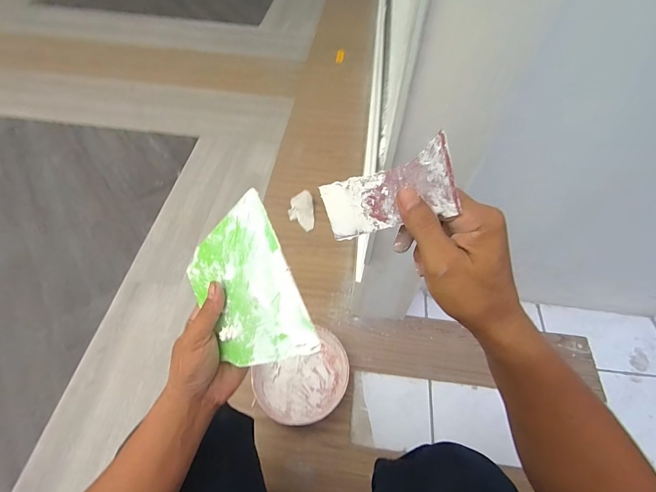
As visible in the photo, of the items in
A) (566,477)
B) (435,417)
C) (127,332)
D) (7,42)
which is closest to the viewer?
(566,477)

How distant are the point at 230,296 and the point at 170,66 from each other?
1.569 metres

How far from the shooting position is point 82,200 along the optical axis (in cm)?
103.5

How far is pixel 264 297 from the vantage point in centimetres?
34.4

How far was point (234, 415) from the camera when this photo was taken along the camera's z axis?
1.538 ft

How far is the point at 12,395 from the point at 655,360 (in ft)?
4.832

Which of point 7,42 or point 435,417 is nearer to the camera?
point 435,417

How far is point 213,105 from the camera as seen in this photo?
134.8 cm

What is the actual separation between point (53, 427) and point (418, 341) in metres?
0.807

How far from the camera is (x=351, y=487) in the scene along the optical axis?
0.660 metres

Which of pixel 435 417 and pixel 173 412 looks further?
pixel 435 417

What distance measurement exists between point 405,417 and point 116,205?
39.15 inches

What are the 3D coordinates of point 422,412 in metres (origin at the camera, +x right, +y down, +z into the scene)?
(0.212, 0.370, 0.749)

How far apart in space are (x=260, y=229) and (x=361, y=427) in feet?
1.873

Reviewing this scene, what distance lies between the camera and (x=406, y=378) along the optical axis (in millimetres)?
785

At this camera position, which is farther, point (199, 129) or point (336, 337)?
point (199, 129)

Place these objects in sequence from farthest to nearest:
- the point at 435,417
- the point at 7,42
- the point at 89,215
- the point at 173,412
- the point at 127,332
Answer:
1. the point at 7,42
2. the point at 89,215
3. the point at 127,332
4. the point at 435,417
5. the point at 173,412

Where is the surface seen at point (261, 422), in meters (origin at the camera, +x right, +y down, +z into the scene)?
(-0.141, 0.379, 0.733)

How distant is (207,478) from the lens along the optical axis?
1.331 feet

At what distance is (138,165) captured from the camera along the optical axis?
1.133 m

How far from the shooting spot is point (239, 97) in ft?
4.639

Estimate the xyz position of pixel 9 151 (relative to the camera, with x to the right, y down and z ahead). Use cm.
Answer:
(-105.0, -31.2, 113.2)

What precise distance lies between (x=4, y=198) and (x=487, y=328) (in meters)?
1.372
